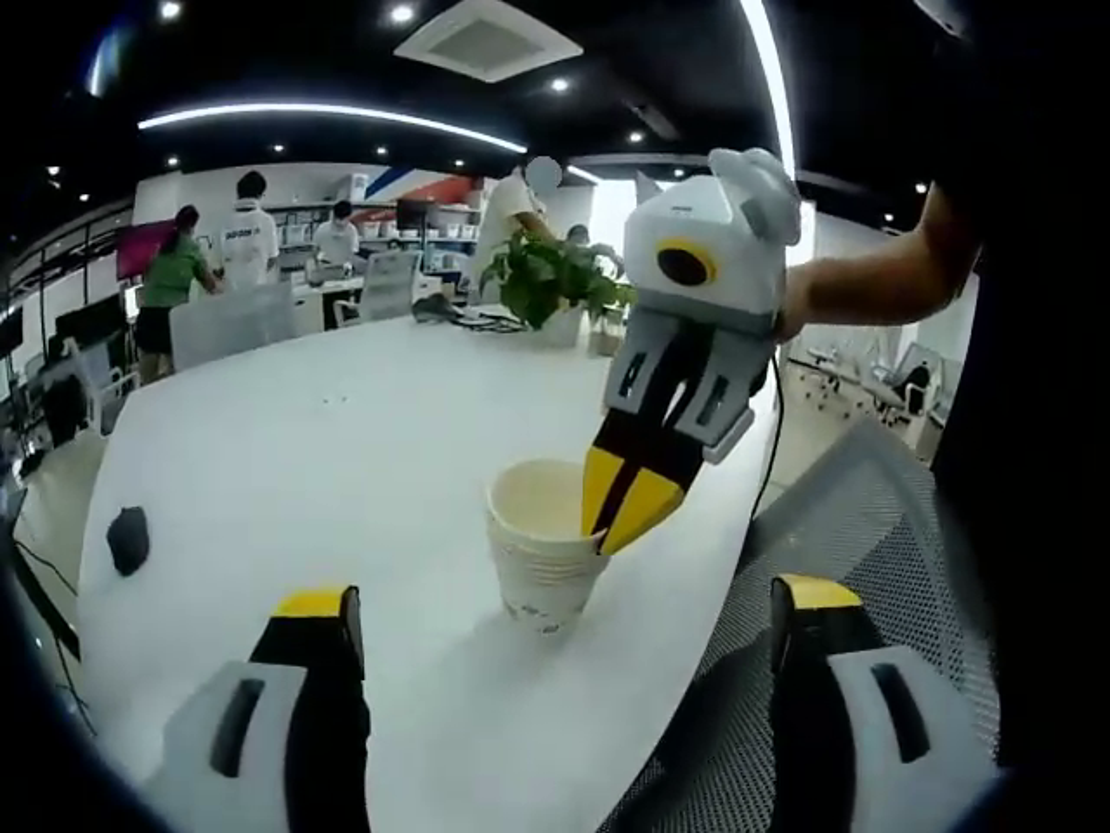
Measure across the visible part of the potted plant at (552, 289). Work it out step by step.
Actual span ≈ 24.0 cm
Endpoints: (525, 324), (585, 249)
Apparent span = √((585 - 525)² + (324 - 249)²) = 96 px
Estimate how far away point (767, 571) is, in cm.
31.1
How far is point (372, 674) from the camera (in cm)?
17.0
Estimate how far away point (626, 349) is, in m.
0.20
